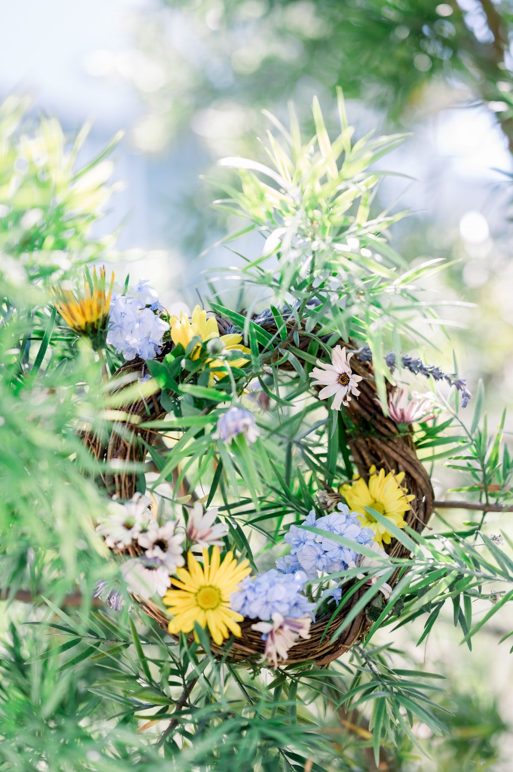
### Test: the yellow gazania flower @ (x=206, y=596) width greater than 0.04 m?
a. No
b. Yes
b

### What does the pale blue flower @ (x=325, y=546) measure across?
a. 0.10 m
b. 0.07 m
b

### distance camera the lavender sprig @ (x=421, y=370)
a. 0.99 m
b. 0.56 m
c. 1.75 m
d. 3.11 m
b

